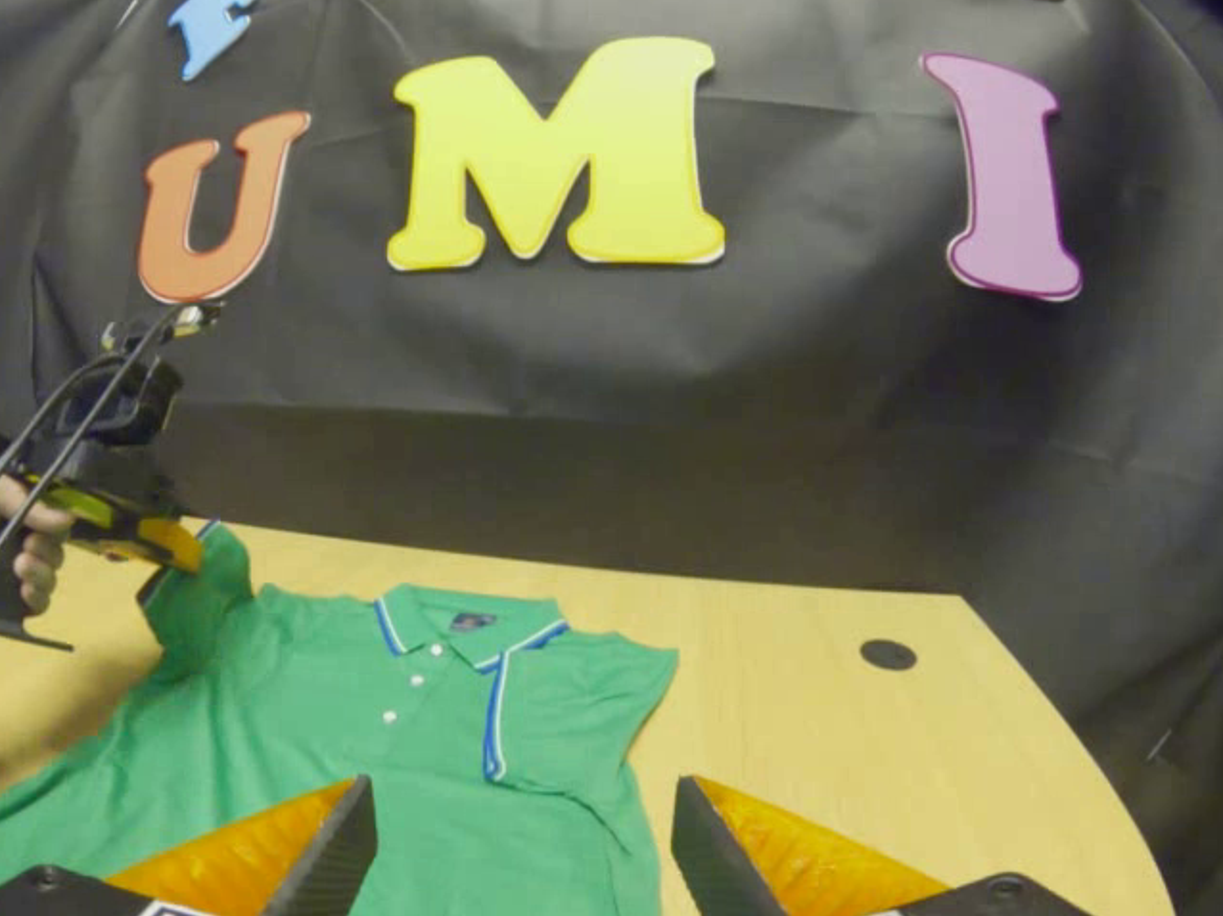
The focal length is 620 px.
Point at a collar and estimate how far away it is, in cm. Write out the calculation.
Pixel: (413, 608)
Endpoints: (378, 621), (548, 639)
Apparent size = √((548 - 378)² + (639 - 621)²) = 171 px
Physical size ≈ 14.7 cm
Distance from the camera = focal length · physical size / apparent size = 620 · 14.7 / 171 = 53.3 cm
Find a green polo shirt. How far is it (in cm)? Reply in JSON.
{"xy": [438, 690], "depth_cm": 43.3}
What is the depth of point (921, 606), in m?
0.551
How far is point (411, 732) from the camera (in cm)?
38.5
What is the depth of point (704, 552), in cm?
61.8
